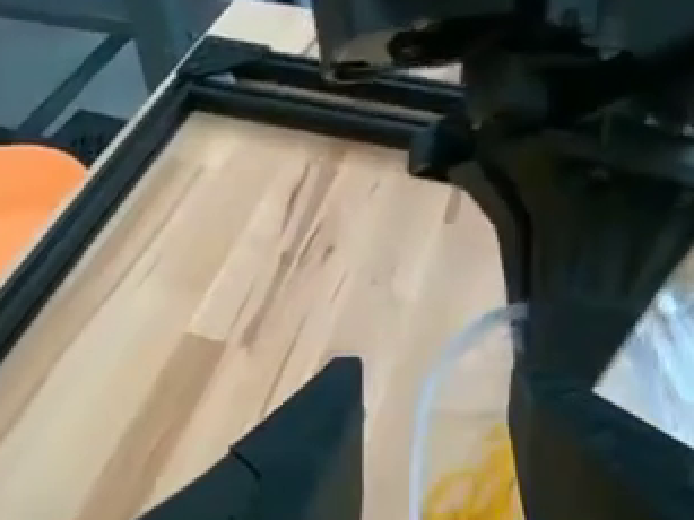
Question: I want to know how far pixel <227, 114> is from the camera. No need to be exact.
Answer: approximately 62 centimetres

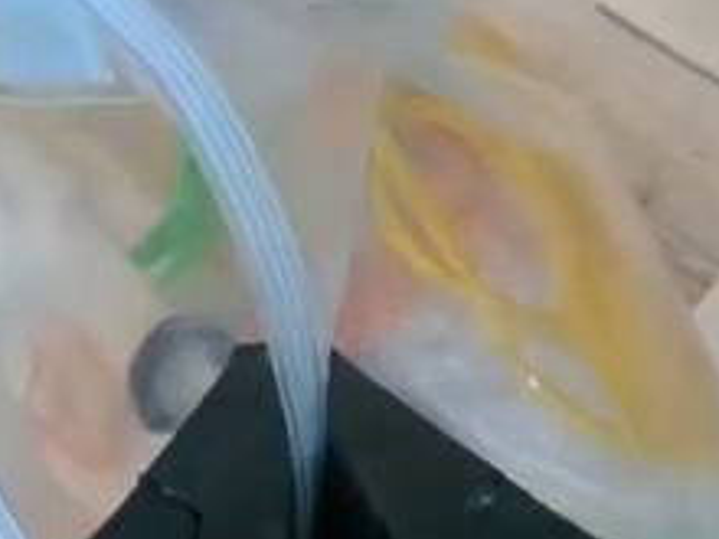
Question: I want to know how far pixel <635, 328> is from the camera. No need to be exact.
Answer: approximately 30 centimetres

